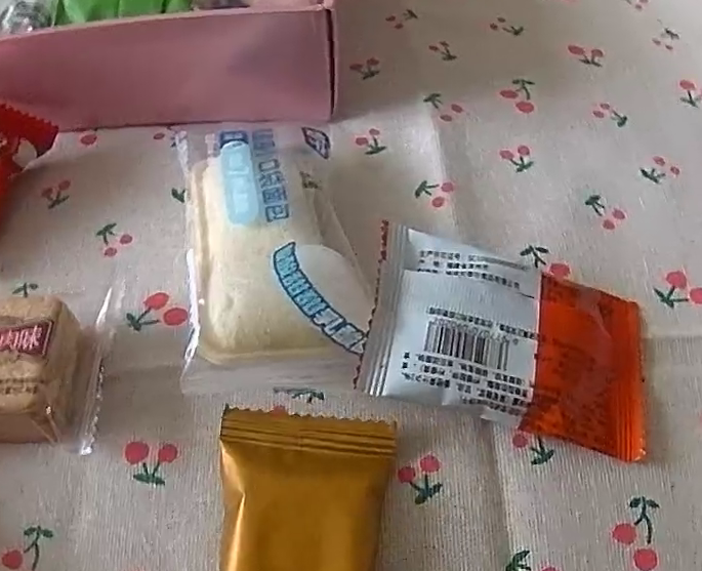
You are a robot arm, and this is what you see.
How big is the depth gap between pixel <290, 404> and pixel <302, 445>? Report lengths in inches. Tell me briefly.
Pixel <290, 404> sits 1.6 in further back.
What's the depth of pixel <456, 114> in this frame? Report lengths in inches. Tell me briefly.
The camera is 10.0 in from pixel <456, 114>.
Tell me whether pixel <27, 388> is closer to the camera than pixel <617, 123>.
Yes
how far away is pixel <41, 328> from the camera in this shot
Report lengths in inches. Tell me briefly.
About 7.3 in from the camera.
Give me the depth of pixel <529, 271>. Report lengths in inches. Tell me briefly.
It's 7.9 in away.
